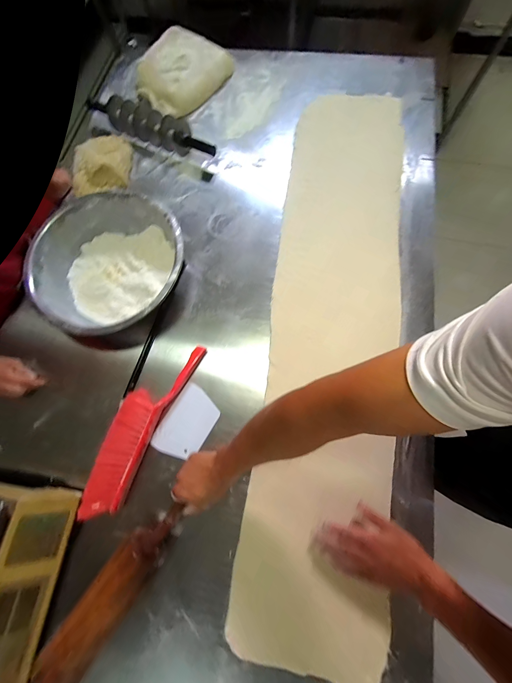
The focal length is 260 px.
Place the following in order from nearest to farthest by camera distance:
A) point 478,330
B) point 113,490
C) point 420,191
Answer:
point 478,330 → point 113,490 → point 420,191

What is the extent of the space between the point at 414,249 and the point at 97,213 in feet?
2.624

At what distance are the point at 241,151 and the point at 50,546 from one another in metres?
1.078

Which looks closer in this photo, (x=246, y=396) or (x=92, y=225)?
(x=246, y=396)

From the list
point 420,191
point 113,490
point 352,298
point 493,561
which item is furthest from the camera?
point 493,561

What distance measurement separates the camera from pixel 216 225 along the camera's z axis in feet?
2.319

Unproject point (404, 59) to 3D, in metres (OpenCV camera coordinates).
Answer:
(0.480, -0.911, 0.842)

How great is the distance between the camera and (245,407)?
1.864 ft

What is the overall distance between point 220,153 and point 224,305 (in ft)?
1.660

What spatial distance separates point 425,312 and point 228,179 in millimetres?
642

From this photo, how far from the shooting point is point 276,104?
0.858m

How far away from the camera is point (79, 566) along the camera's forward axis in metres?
0.530

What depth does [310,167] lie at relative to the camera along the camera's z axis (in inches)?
28.67

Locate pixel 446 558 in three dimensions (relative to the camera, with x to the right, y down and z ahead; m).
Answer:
(0.892, 1.017, 1.220)

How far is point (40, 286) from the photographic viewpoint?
59.2 cm

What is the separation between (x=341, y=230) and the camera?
2.299ft

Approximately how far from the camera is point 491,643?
340 millimetres

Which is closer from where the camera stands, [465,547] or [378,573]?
[378,573]

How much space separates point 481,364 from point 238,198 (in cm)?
72.3

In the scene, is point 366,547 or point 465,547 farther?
point 465,547

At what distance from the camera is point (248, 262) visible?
2.205 ft

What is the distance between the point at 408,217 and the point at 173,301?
2.127ft

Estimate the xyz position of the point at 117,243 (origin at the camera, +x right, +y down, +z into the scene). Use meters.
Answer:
(-0.371, -0.263, 0.699)
